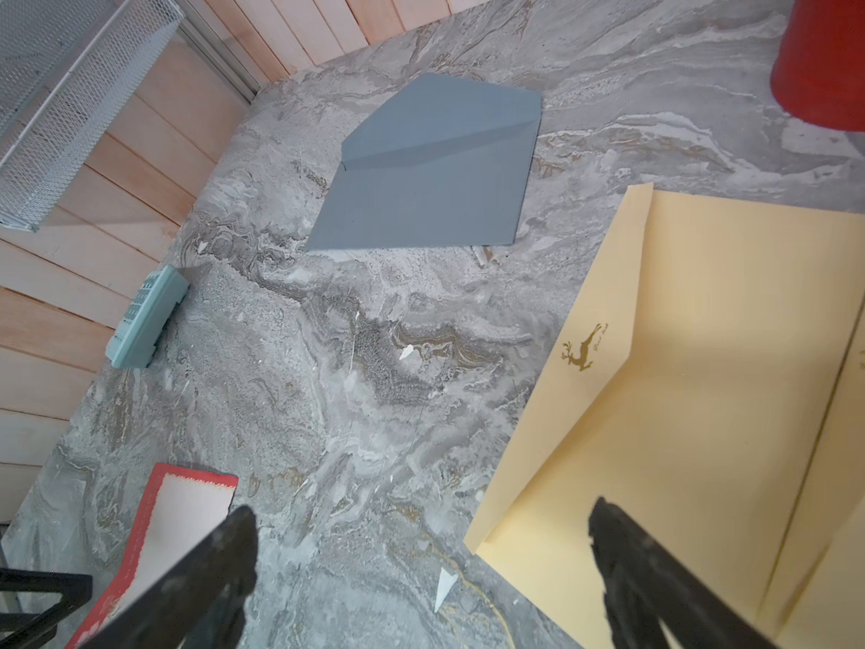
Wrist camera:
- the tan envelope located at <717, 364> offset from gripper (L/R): 0.14 metres right
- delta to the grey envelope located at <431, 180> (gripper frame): 0.00 metres left / 0.05 metres up / 0.29 metres forward
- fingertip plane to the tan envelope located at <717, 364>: 0.09 metres
